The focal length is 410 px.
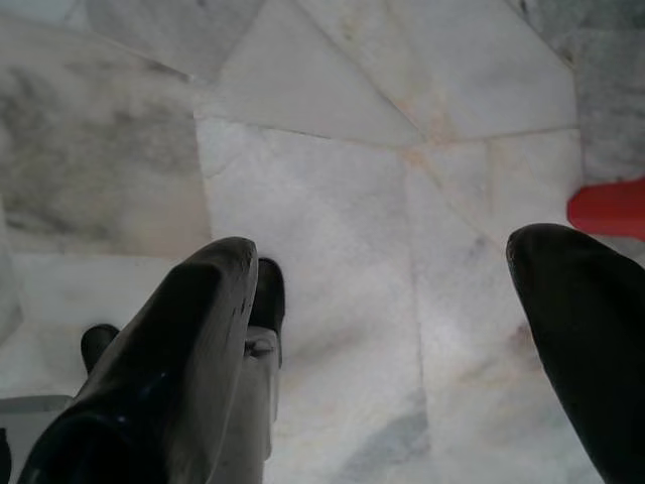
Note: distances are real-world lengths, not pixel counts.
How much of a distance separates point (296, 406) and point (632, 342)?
676 millimetres

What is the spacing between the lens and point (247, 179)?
641 millimetres

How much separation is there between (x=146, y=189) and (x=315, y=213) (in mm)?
266

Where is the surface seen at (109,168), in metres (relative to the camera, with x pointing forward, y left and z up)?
(0.630, 0.327, 0.106)

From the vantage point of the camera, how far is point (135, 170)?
63.2 centimetres

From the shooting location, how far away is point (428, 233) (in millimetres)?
666

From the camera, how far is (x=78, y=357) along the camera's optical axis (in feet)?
2.119

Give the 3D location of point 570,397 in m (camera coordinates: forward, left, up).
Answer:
(0.075, -0.046, -0.030)

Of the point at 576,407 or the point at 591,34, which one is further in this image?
the point at 591,34

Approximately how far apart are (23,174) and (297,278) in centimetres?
45.0

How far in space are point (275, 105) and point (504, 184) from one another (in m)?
0.392

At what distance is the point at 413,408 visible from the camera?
69.1 cm

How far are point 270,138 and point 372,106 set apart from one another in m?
0.169

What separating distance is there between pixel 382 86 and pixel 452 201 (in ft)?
0.706

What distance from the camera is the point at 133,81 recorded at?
621mm

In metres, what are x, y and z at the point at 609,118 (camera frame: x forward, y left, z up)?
(0.675, -0.481, 0.198)

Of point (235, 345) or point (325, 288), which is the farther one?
point (325, 288)

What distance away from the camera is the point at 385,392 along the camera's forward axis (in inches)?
26.95

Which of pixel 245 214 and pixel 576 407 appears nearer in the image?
pixel 576 407

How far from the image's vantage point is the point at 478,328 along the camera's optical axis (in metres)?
0.687

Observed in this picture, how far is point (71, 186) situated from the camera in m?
0.629
